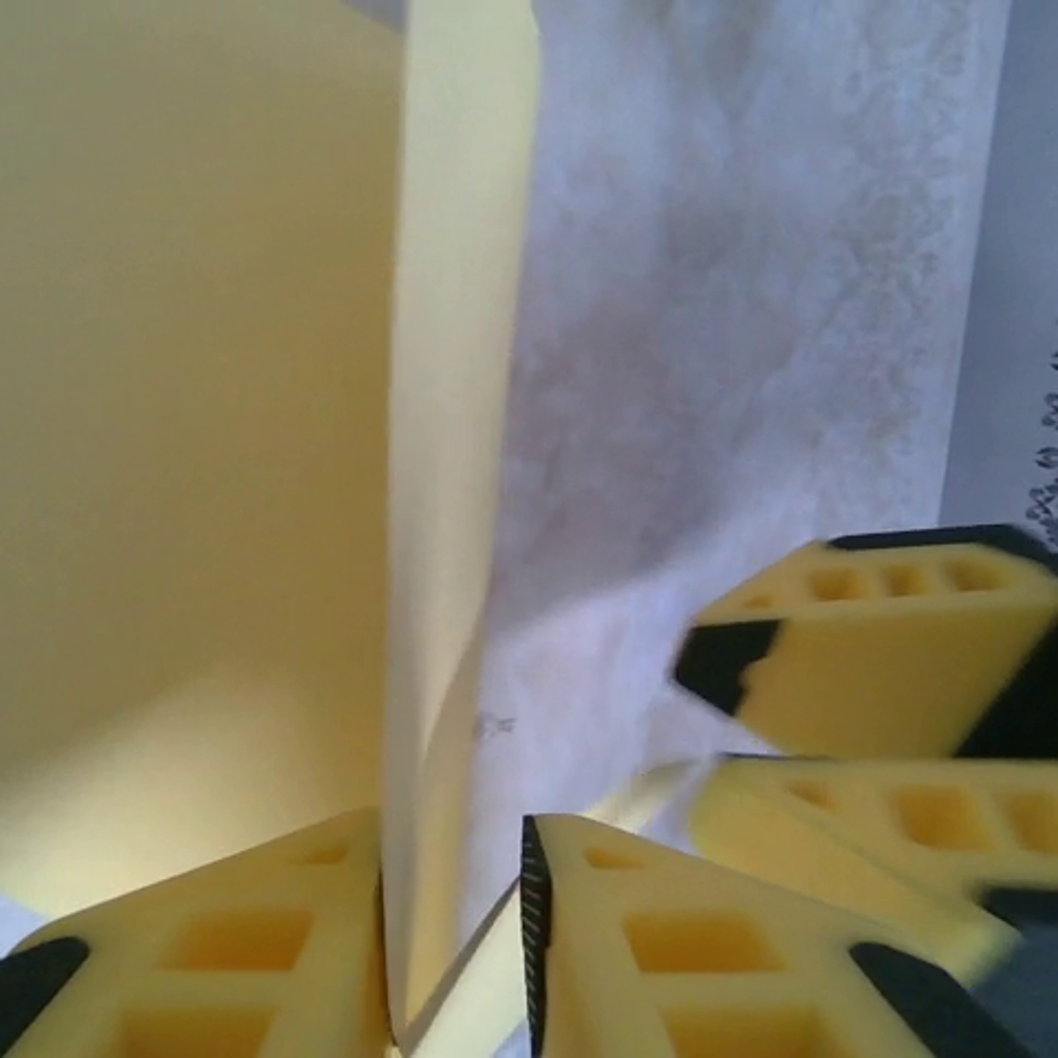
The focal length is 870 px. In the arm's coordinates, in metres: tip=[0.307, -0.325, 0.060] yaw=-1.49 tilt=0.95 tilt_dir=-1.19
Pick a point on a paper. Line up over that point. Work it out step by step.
Paper: at (126, 441)
Where the gripper would land: (215, 744)
Gap right in the picture ≈ -0.011 m
Gap up in the picture ≈ 0.043 m
Picture right, in the arm's axes = (cos(yaw), sin(yaw)) = (cos(-1.49), sin(-1.49)) = (0.081, -0.997)
Picture up, in the arm's axes = (-sin(yaw), cos(yaw)) = (0.997, 0.081)
Move = gap right × picture right + gap up × picture up = -0.011 × (0.081, -0.997) + 0.043 × (0.997, 0.081) = (0.042, 0.014) m
Goal = tip + move = (0.307, -0.325) + (0.042, 0.014) = (0.349, -0.311) m
Length of the move = √(0.042² + 0.014²) = 0.044 m
Lined up before the move (within 0.02 m)? 0.044 ≥ 0.02, so no
